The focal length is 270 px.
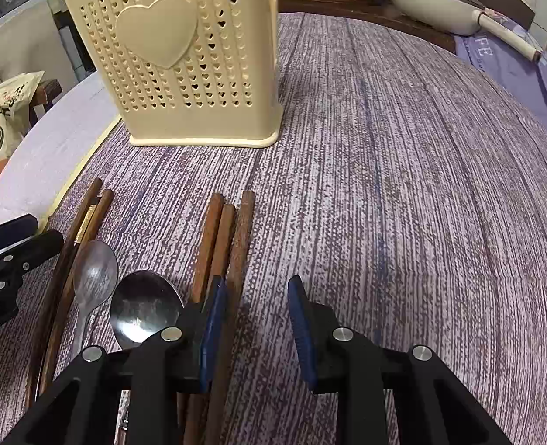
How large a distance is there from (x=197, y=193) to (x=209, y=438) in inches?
5.75

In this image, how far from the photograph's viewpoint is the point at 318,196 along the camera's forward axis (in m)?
0.168

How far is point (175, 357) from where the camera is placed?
6.7 centimetres

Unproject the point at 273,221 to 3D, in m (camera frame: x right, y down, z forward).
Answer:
(0.000, 0.000, 0.158)

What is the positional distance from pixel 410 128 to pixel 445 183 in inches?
2.61

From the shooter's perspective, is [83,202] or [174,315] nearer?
[174,315]

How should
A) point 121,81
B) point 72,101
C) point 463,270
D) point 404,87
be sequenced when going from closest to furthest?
point 463,270, point 121,81, point 404,87, point 72,101

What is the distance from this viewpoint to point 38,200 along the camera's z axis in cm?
17.9

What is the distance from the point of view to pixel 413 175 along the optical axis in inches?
6.89

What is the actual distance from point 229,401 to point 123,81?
0.696 feet

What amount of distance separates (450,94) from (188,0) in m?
0.303

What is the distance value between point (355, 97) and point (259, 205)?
0.524 ft

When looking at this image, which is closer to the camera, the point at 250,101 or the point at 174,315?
the point at 174,315

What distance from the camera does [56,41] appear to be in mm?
601

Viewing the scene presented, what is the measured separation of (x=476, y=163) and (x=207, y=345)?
9.55 inches

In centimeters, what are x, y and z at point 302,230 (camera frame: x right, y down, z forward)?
(1.7, 0.5, 15.4)

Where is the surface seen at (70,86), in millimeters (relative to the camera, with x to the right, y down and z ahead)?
(-832, -562, 772)

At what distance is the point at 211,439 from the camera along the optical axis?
0.299 feet

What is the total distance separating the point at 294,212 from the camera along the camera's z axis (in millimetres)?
161

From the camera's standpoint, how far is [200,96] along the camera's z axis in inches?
6.43

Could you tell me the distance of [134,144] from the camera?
0.677 feet

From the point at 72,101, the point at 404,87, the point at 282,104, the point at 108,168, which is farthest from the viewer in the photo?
the point at 72,101

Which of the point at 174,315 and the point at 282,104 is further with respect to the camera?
the point at 282,104
